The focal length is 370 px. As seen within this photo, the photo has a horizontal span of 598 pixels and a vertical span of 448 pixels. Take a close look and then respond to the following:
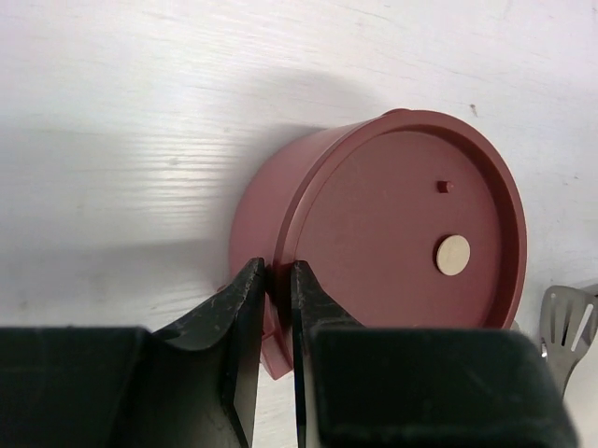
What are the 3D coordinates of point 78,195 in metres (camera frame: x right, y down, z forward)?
(-0.097, -0.015, 0.166)

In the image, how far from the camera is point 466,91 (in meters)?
0.26

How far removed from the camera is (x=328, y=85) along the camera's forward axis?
8.45 inches

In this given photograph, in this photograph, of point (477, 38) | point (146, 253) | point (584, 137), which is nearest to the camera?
point (146, 253)

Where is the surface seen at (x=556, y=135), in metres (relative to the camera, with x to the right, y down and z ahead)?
(0.231, -0.080, 0.317)

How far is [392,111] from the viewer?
0.510ft

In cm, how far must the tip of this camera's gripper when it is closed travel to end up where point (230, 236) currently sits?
5.8

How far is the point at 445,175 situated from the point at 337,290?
0.256 feet

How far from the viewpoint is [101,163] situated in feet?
0.55

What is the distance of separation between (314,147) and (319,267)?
0.05m

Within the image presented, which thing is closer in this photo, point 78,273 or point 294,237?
point 294,237

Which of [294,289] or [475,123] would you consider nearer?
[294,289]

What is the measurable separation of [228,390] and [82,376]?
0.04 meters

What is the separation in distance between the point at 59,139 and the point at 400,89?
196 mm

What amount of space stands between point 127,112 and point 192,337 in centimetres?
13.6

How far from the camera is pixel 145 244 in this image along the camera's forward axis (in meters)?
0.18

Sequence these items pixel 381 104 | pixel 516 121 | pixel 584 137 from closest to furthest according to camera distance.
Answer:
pixel 381 104
pixel 516 121
pixel 584 137

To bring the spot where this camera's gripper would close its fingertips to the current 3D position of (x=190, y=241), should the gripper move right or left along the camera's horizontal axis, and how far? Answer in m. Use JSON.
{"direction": "left", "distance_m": 0.047}

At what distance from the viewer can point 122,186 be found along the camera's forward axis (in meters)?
0.17

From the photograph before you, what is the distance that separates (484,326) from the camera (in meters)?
0.20

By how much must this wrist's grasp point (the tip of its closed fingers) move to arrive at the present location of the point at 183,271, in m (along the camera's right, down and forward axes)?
(-0.051, 0.006, 0.041)

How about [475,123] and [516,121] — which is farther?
[516,121]

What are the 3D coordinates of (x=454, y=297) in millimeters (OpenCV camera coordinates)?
(84, 36, 190)

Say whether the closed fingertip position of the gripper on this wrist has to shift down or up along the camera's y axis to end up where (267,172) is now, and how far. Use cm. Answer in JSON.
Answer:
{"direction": "up", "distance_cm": 4.5}

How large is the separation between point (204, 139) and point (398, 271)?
4.59 inches

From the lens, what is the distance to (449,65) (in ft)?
0.83

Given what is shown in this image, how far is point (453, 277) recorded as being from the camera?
0.19 meters
